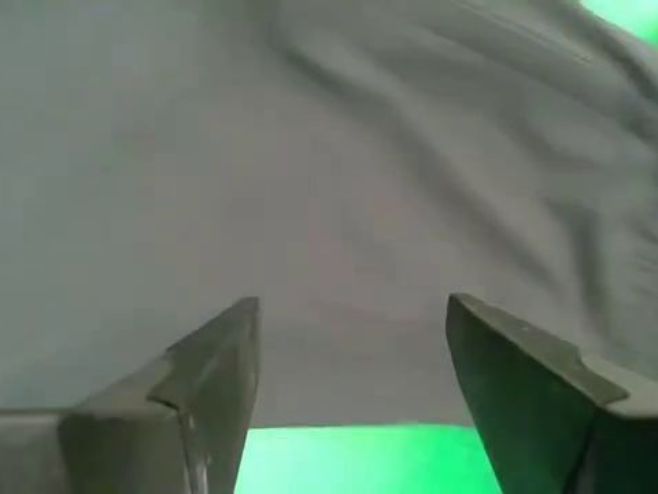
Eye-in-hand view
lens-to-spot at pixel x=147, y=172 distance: 207mm
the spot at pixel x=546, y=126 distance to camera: 303mm
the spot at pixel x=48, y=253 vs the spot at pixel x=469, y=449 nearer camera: the spot at pixel x=48, y=253
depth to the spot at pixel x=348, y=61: 248mm
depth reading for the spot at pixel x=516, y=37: 284mm
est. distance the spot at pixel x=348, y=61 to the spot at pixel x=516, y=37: 116mm
